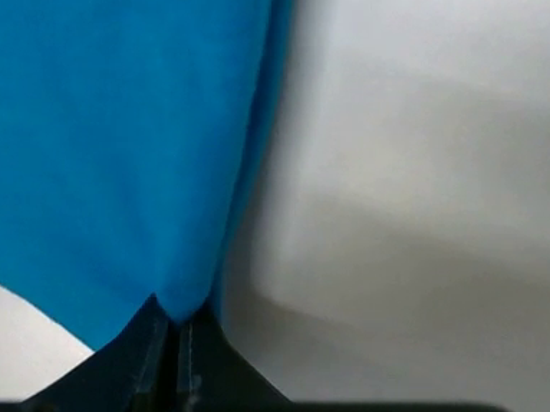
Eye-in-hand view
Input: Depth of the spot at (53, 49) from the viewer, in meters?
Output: 0.140 meters
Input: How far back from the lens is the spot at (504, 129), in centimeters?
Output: 9.6 centimeters
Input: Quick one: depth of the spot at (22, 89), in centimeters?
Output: 15.5 centimeters
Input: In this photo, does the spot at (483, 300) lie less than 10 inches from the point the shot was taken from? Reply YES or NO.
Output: YES
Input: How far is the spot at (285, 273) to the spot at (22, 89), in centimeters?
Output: 9.2 centimeters
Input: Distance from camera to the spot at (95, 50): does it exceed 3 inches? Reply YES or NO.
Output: YES
